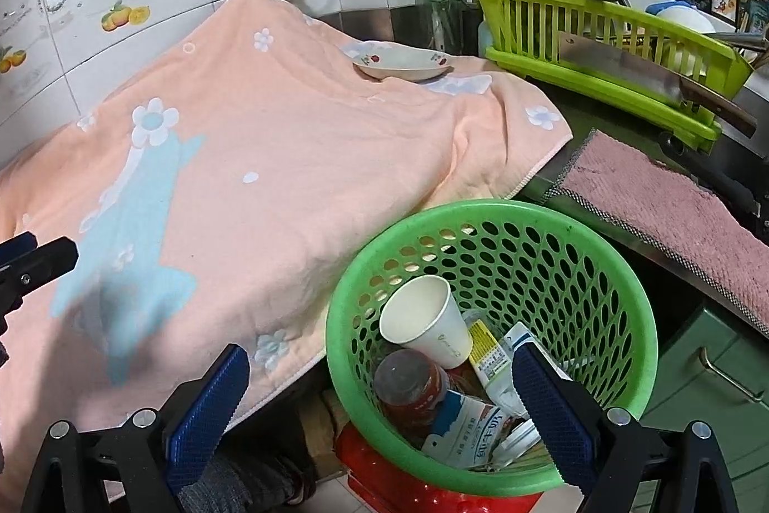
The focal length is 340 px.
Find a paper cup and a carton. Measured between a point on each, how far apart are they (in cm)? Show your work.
Paper cup: at (427, 322), depth ~ 30.4 cm
Carton: at (463, 431), depth ~ 25.2 cm
Gap across the image ~ 9.0 cm
Depth gap = 30.4 - 25.2 = 5.2 cm
Distance = sqrt(gap across the image**2 + depth gap**2) = sqrt(9.0**2 + 5.2**2) = 10.4 cm
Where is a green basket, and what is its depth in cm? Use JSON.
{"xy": [624, 275], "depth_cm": 24.5}
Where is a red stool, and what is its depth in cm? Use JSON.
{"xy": [435, 508], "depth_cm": 33.6}
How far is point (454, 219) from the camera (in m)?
0.335
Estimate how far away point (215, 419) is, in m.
0.081
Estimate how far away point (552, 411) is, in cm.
7.8
